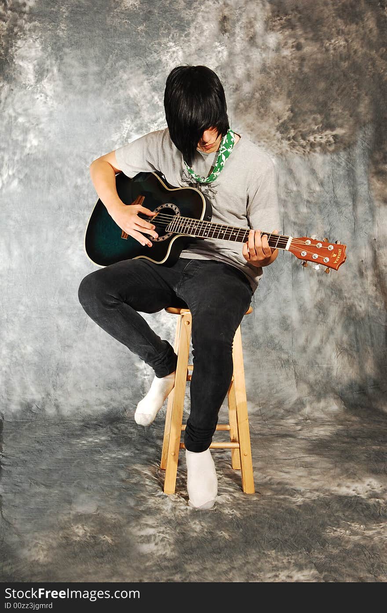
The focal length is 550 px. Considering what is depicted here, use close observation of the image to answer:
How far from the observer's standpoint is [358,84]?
287cm

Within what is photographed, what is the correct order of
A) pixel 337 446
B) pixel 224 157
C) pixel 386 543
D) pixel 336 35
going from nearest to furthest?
pixel 386 543, pixel 224 157, pixel 337 446, pixel 336 35

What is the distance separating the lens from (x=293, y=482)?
2.07m

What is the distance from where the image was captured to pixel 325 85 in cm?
288

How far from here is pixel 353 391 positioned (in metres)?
2.90

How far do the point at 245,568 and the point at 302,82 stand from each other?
2380 millimetres

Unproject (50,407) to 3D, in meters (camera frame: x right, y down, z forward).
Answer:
(-0.75, 0.53, 2.87)

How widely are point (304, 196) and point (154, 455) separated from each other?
155 cm

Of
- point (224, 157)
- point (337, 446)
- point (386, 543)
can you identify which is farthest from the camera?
point (337, 446)

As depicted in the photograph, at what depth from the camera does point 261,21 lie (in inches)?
113

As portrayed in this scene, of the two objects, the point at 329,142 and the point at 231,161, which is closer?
the point at 231,161

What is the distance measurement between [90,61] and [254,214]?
1.50 m

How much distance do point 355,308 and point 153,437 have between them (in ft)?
4.17

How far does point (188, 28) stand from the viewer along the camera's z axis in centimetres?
288

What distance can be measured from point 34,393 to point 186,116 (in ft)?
5.66

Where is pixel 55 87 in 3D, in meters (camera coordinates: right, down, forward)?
(-0.73, -1.15, 2.88)

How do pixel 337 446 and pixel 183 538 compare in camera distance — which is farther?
pixel 337 446

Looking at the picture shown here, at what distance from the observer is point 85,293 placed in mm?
1945

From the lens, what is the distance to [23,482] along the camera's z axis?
206cm

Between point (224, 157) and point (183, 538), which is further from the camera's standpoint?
point (224, 157)

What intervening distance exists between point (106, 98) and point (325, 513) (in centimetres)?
227

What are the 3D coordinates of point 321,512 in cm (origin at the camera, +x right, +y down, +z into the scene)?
(43, 70, 185)
